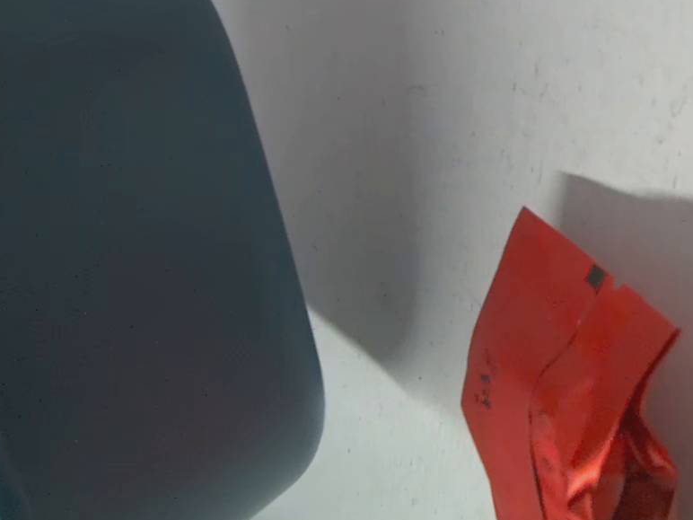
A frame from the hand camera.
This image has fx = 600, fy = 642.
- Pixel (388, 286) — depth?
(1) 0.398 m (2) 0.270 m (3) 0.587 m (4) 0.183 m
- (4) 0.183 m
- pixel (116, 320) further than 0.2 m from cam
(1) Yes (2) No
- (2) No
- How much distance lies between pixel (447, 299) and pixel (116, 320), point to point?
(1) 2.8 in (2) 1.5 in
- (1) 2.8 in
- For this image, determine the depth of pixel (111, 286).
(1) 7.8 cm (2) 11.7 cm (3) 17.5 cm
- (2) 11.7 cm
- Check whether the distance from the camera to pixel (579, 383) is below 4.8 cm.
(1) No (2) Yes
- (1) No
